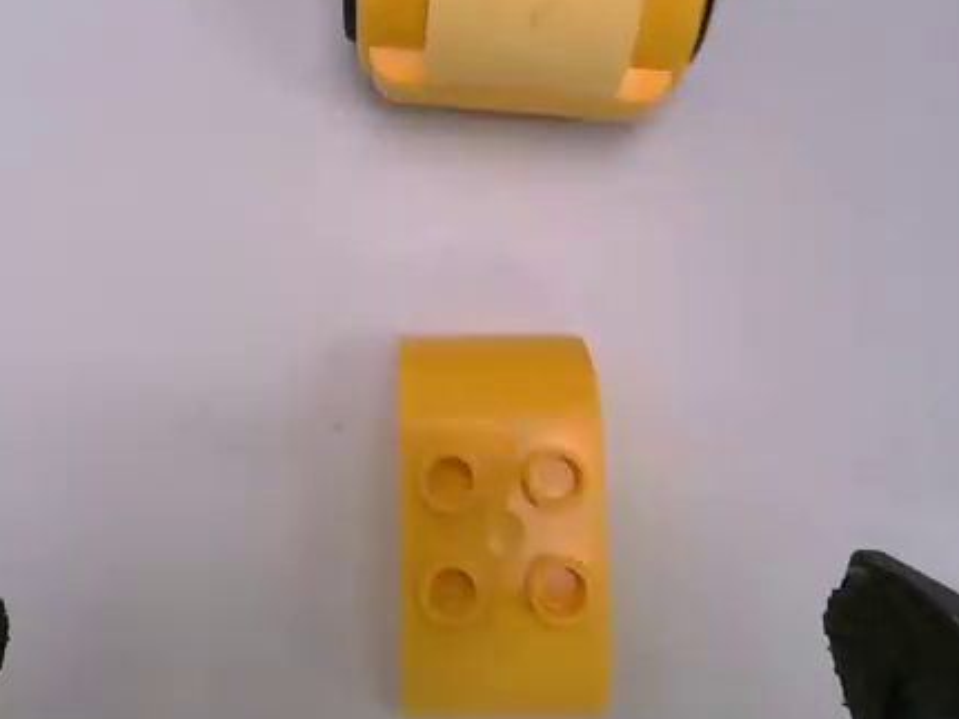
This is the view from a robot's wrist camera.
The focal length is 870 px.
Query: How far ahead, along the approach direction, is the yellow block at (499, 415) from the gripper fingers in m? Digits only.
Result: 0.040
Query: Where does the yellow block at (499, 415) sit, left or right, with respect to the gripper?
Result: right
